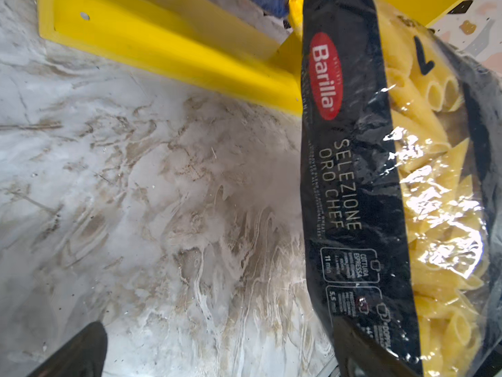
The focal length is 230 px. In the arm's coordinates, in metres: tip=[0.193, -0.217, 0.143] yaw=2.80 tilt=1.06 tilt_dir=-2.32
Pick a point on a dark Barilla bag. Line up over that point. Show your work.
Dark Barilla bag: pixel (423, 235)
Where the gripper would land: (125, 334)
Offset right in the image ≈ 0.091 m
Offset up in the image ≈ 0.043 m
Image right, in the arm's axes = (cos(yaw), sin(yaw)) = (cos(2.80), sin(2.80)) = (-0.942, 0.335)
Image up, in the arm's axes = (-sin(yaw), cos(yaw)) = (-0.335, -0.942)
Move = offset right × image right + offset up × image up = 0.091 × (-0.942, 0.335) + 0.043 × (-0.335, -0.942) = (-0.100, -0.010) m
Target = tip + move = (0.193, -0.217) + (-0.100, -0.010) = (0.093, -0.227) m
Length of the move = √((-0.100)² + (-0.010)²) = 0.100 m
Already lined up (within 0.02 m)? 0.100 ≥ 0.02, so no
